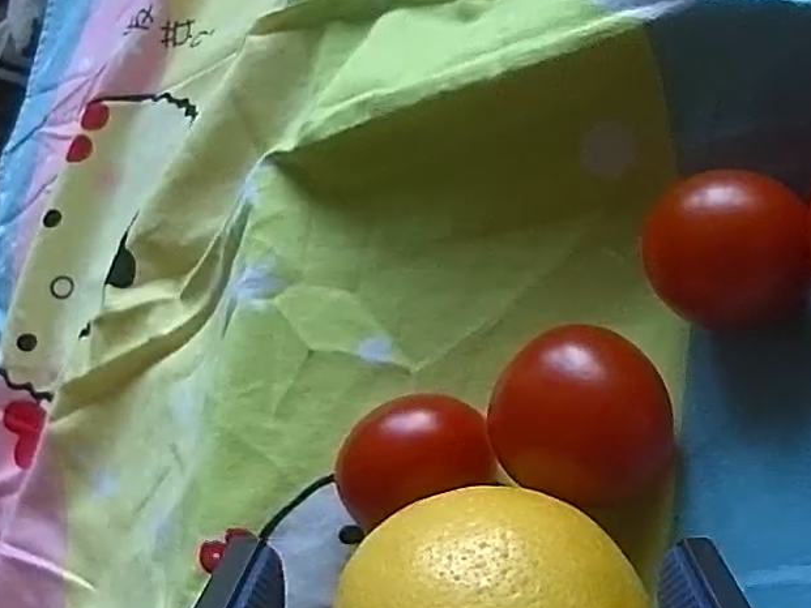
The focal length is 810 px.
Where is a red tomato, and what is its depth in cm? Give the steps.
Pixel: (580, 410)
Edges: (489, 415), (671, 415)
Apparent size = 671 - 489 = 182 px
True size ≈ 3.1 cm
Depth = focal length · true size / apparent size = 810 · 3.1 / 182 = 13.8 cm
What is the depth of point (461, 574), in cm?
11.2
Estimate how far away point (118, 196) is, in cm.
30.5
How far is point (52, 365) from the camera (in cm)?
30.4
